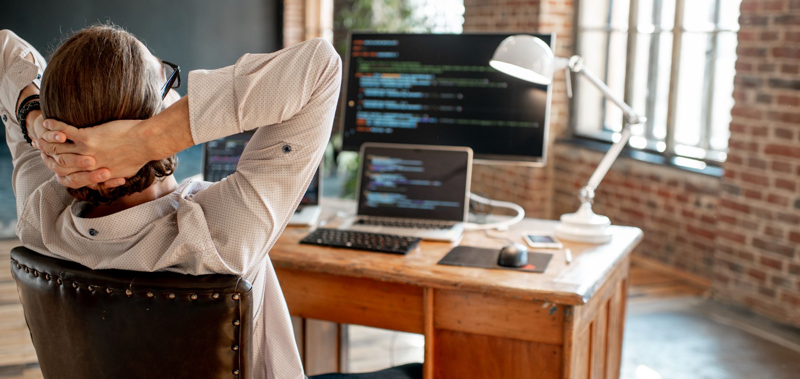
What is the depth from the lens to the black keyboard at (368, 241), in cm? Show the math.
Opposite edges: (307, 234), (415, 246)
True span parallel to the image plane ≈ 29.4 cm
Span in pixels = √((415 - 307)² + (246 - 234)²) = 109 px
Focal length ≈ 680 px
Distance = focal length · true span / span in pixels = 680 · 29.4 / 109 = 183.4 cm
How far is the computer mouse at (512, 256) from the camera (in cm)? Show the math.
Opposite edges: (498, 255), (527, 255)
True span parallel to the image plane ≈ 7.2 cm
Span in pixels = 527 - 498 = 29 px
Distance = focal length · true span / span in pixels = 680 · 7.2 / 29 = 168.8 cm
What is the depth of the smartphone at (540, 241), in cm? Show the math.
Opposite edges: (523, 240), (560, 241)
True span parallel to the image plane ≈ 10.2 cm
Span in pixels = √((560 - 523)² + (241 - 240)²) = 37 px
Distance = focal length · true span / span in pixels = 680 · 10.2 / 37 = 187.5 cm
